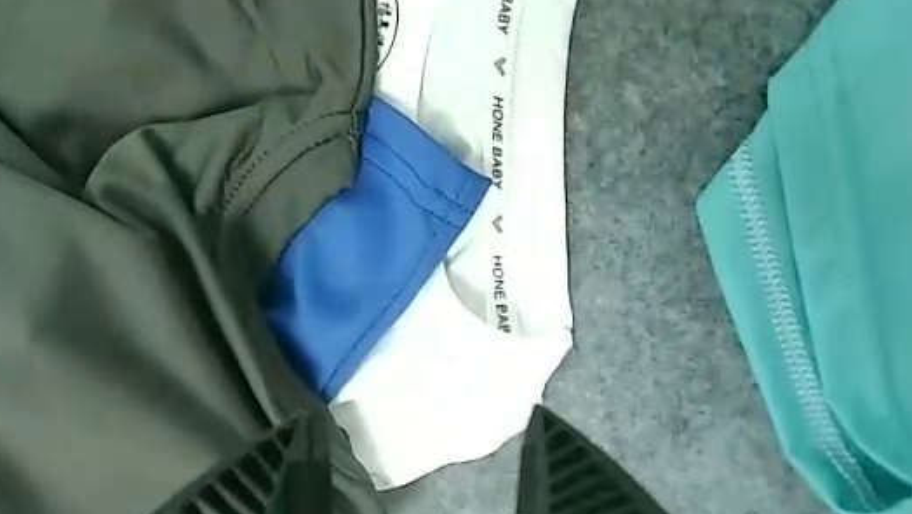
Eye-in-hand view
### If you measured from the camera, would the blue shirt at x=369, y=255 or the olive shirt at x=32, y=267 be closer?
olive shirt

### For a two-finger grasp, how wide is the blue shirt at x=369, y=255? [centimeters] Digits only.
4.2

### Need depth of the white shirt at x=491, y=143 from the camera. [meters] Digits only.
0.242

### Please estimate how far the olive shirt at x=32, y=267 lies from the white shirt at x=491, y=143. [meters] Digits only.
0.137

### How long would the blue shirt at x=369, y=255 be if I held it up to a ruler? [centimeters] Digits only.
8.0

